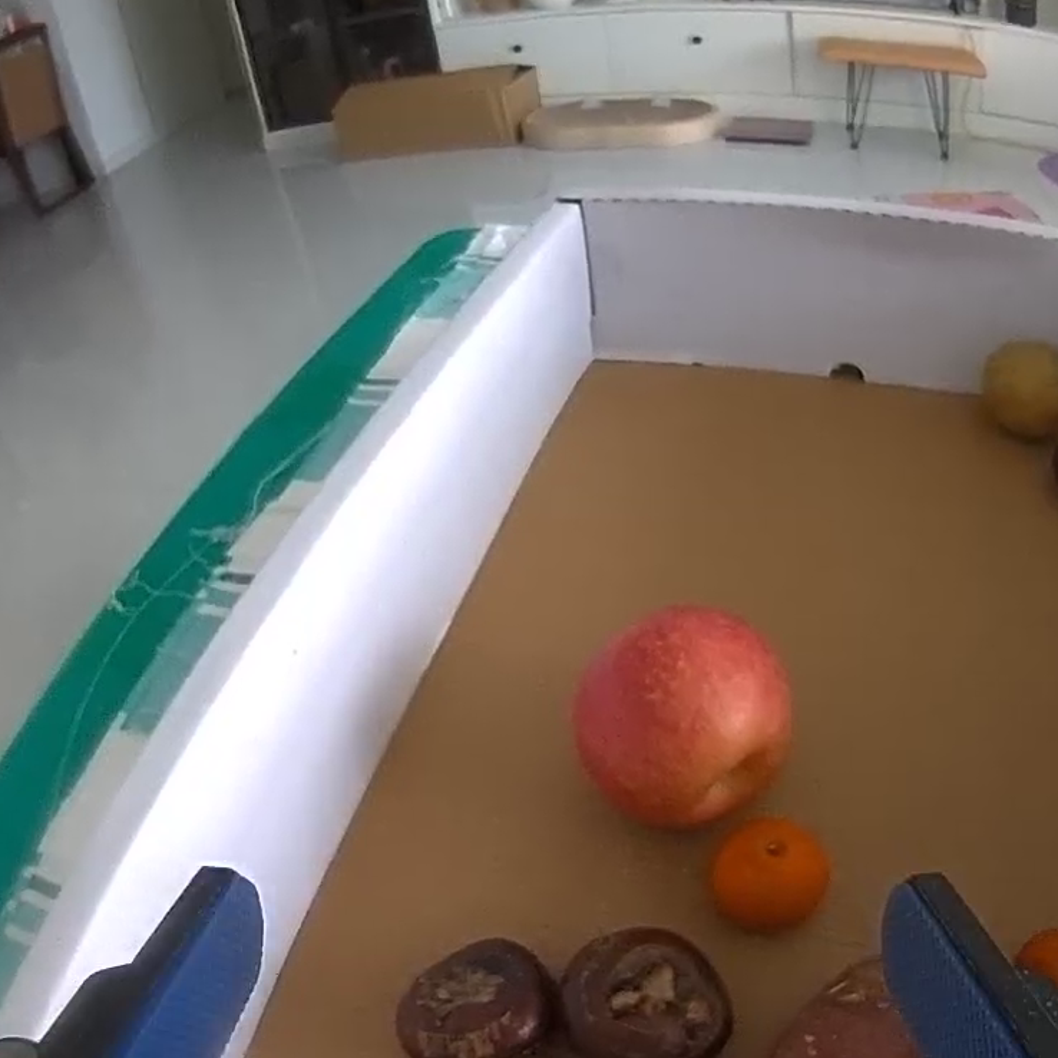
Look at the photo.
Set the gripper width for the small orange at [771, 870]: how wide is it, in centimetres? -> Looks like 3.4 centimetres.
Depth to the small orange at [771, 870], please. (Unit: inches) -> Roughly 9.4 inches from the viewpoint.
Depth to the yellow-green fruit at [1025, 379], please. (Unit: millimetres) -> Its depth is about 371 millimetres.
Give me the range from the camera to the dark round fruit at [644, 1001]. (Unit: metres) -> About 0.213 metres.
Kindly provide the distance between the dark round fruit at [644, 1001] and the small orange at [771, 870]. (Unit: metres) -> They're about 0.054 metres apart.
